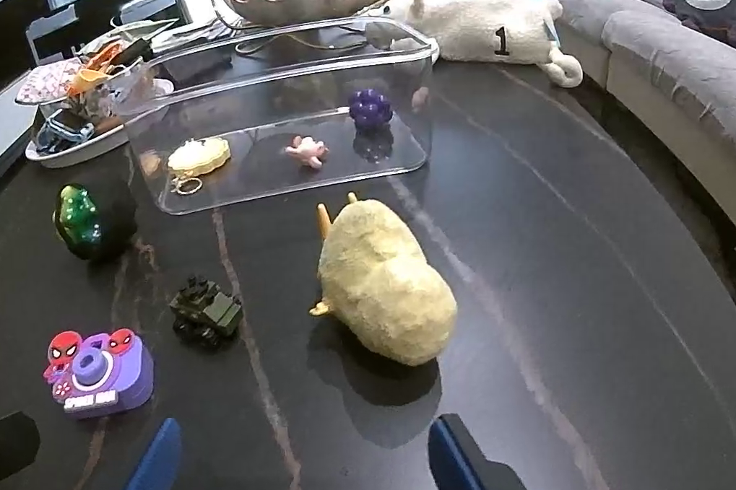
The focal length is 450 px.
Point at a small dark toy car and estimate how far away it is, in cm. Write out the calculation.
Position in the image: (206, 312)
Endpoints: (176, 295), (233, 335)
Size in the image = sqrt((233 - 176)**2 + (335 - 295)**2) = 70 px
True size ~ 3.6 cm
Distance = focal length * true size / size in the image = 450 * 3.6 / 70 = 23.1 cm
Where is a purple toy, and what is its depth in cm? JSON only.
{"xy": [106, 377], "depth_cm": 20.4}
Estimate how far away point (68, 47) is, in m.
1.755
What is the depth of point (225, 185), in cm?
31.5
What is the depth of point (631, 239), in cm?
24.1
